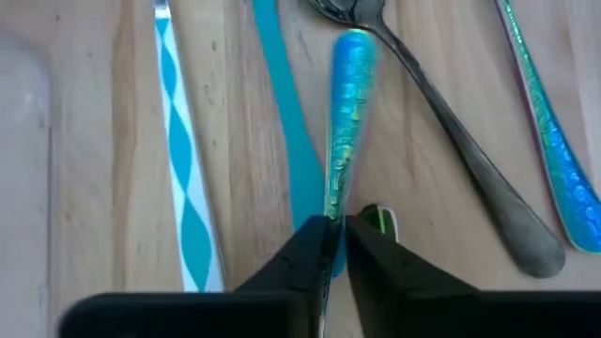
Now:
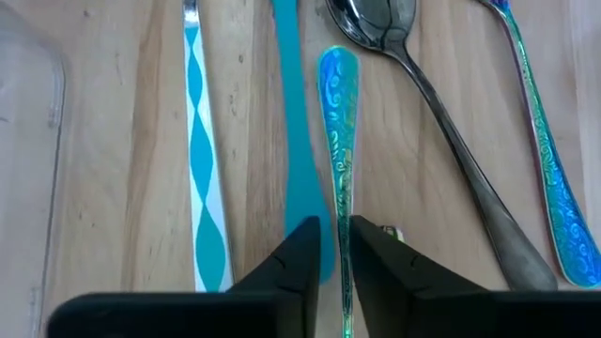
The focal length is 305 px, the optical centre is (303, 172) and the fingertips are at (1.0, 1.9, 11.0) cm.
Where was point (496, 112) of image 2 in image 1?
[484, 76]
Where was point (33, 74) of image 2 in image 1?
[16, 79]
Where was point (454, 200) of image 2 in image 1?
[447, 172]
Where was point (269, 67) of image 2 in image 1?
[244, 52]
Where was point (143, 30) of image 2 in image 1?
[115, 28]
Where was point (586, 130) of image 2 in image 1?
[585, 89]
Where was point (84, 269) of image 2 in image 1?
[75, 269]
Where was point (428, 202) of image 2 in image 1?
[419, 176]
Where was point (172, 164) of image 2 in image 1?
[153, 158]
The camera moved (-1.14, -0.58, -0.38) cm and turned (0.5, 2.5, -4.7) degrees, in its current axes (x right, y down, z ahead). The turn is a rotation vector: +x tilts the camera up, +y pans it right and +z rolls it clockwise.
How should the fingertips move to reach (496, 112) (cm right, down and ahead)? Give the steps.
In image 1: (484, 76)
Lens distortion: small
Without the rotation = (484, 76) rotated by (-0.5, -2.5, 4.7) degrees = (473, 95)
Shift in x = 473 - 496 = -23 px
Pixels from centre = 473 - 303 = 170 px
Depth = (focal length · move right - pixels from centre · move ahead) / shift = (305 · (-1.14) - 170 · (-0.38)) / (-23) = (-347.7 - (-64.6)) / (-23) = -283.1 / (-23) = 12.3 cm
Right of the camera = (x - centre x) · depth / focal length = (496 - 303) · 12.3 / 305 = 7.8 cm
Down from the camera = (y - centre y) · depth / focal length = (112 - 172) · 12.3 / 305 = -2.4 cm
Offset = (right, down, depth) - fingertips = (7.8, -2.4, 12.3) - (1.0, 1.9, 11.0) = (6.8, -4.3, 1.3) cm
Is that point where the fingertips would close? no
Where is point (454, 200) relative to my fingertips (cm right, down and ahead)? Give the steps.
In image 1: (447, 172)
Lens distortion: small
Without the rotation = (447, 172) rotated by (-0.5, -2.5, 4.7) degrees = (431, 186)
Shift in x = 431 - 454 = -23 px
Pixels from centre = 431 - 303 = 128 px
Depth = (focal length · move right - pixels from centre · move ahead) / shift = (305 · (-1.14) - 128 · (-0.38)) / (-23) = (-347.7 - (-48.64)) / (-23) = -299.06 / (-23) = 13.0 cm
Right of the camera = (x - centre x) · depth / focal length = (454 - 303) · 13.0 / 305 = 6.4 cm
Down from the camera = (y - centre y) · depth / focal length = (200 - 172) · 13.0 / 305 = 1.2 cm
Offset = (right, down, depth) - fingertips = (6.4, 1.2, 13.0) - (1.0, 1.9, 11.0) = (5.4, -0.7, 2.0) cm
Is that point where the fingertips would close? no
